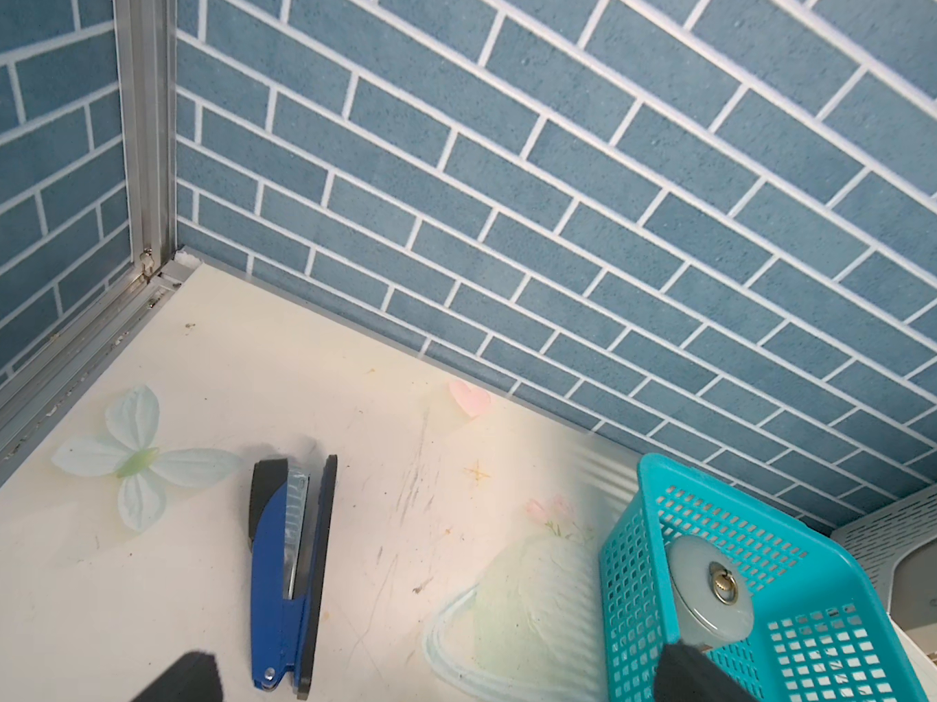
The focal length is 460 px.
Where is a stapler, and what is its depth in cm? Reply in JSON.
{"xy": [284, 568], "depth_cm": 31.1}
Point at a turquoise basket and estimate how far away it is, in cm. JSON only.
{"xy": [819, 663], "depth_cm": 41.2}
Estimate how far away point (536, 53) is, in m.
0.357
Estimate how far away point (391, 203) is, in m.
0.454
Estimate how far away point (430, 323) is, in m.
0.539
